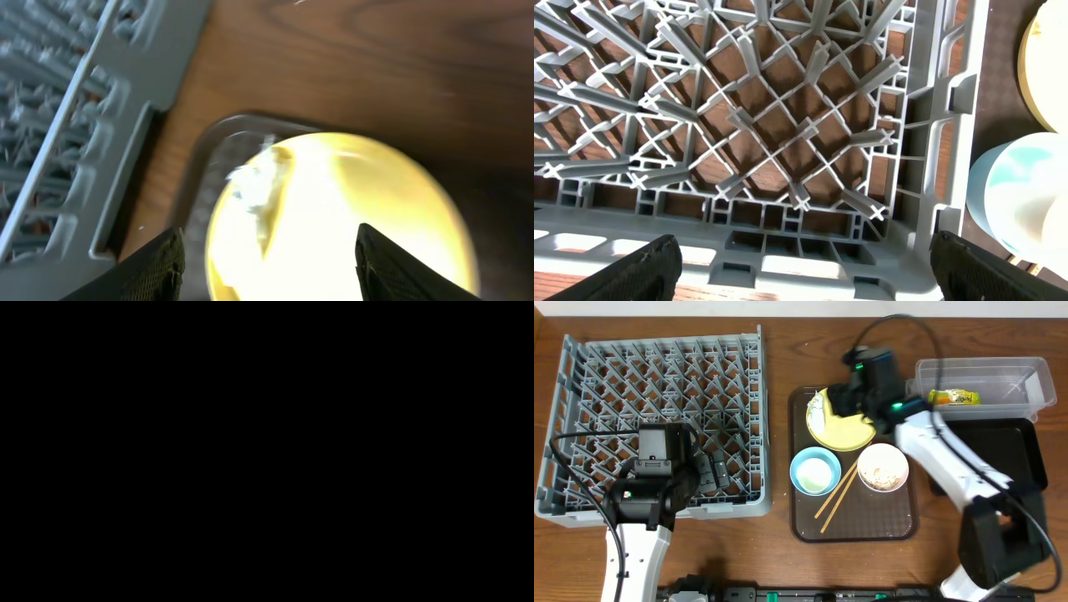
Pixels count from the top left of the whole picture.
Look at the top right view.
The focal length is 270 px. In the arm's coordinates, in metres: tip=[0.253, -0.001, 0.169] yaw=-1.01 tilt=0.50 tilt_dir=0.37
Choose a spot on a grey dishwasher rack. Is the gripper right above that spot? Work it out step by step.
Grey dishwasher rack: pixel (784, 142)
Where the gripper would land: (783, 192)
Gap right in the image ≈ 0.001 m
Gap up in the image ≈ 0.048 m
Image right, in the arm's axes = (cos(yaw), sin(yaw)) = (cos(-1.01), sin(-1.01)) = (0.532, -0.847)
Image up, in the arm's axes = (-sin(yaw), cos(yaw)) = (0.847, 0.532)
Move = gap right · image right + gap up · image up = 0.001 · (0.532, -0.847) + 0.048 · (0.847, 0.532) = (0.041, 0.025) m
New position = tip + move = (0.253, -0.001) + (0.041, 0.025) = (0.294, 0.024) m
Distance to move = √(0.041² + 0.025²) = 0.048 m
Lined up (within 0.02 m)? 0.048 ≥ 0.02, so no
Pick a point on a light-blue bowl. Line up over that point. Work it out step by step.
Light-blue bowl: pixel (1026, 201)
Where the gripper would land: (783, 192)
Gap right in the image ≈ 0.202 m
Gap up in the image ≈ -0.003 m
Image right, in the arm's axes = (cos(yaw), sin(yaw)) = (cos(-1.01), sin(-1.01)) = (0.532, -0.847)
Image up, in the arm's axes = (-sin(yaw), cos(yaw)) = (0.847, 0.532)
Move = gap right · image right + gap up · image up = 0.202 · (0.532, -0.847) + (-0.003) · (0.847, 0.532) = (0.105, -0.173) m
New position = tip + move = (0.253, -0.001) + (0.105, -0.173) = (0.358, -0.174) m
Distance to move = √(0.105² + (-0.173)²) = 0.202 m
Lined up before moving (within 0.02 m)? 0.202 ≥ 0.02, so no
